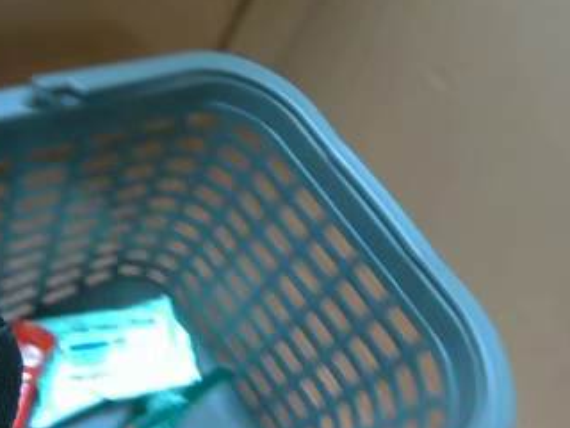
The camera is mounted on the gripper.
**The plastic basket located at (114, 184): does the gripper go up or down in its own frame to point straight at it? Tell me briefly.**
You'd move down.

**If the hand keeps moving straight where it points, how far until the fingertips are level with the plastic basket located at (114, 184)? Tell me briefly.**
Something like 27.6 centimetres.

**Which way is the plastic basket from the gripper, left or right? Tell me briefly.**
I'm going with left.

